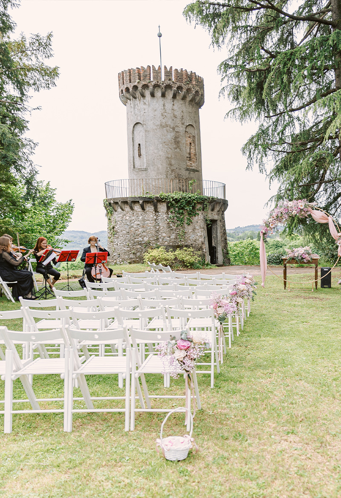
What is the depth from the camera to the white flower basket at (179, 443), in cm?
271.7
